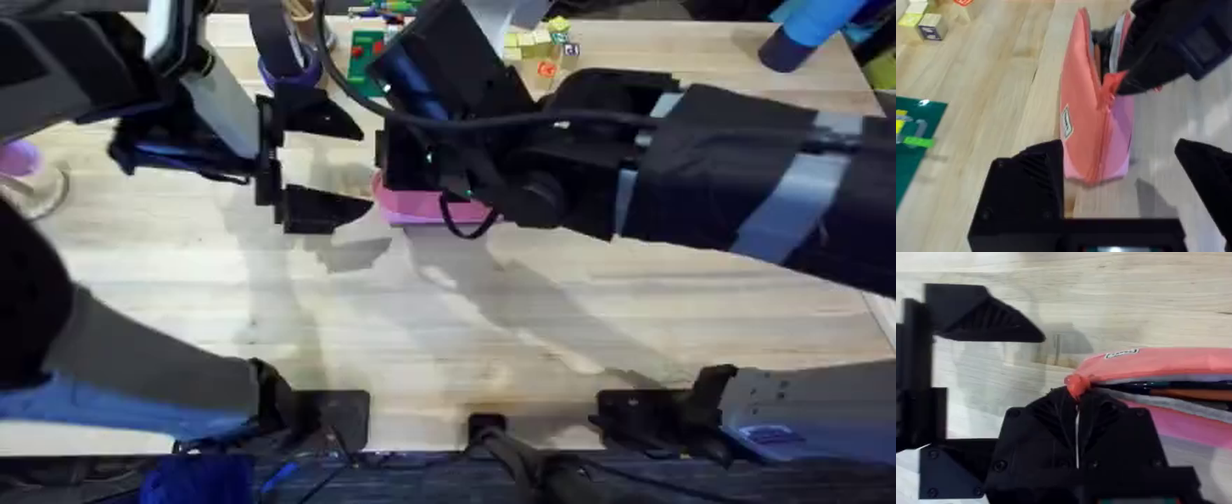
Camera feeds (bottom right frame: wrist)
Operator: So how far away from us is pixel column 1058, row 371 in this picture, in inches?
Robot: 14.5 in
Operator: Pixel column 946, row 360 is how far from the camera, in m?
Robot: 0.462 m
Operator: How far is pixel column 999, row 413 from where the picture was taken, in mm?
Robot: 404 mm
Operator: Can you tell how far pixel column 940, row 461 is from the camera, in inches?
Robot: 8.4 in
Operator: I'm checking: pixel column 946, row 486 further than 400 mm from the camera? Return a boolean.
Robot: false
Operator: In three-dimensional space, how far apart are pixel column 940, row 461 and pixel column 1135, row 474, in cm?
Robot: 17.2 cm
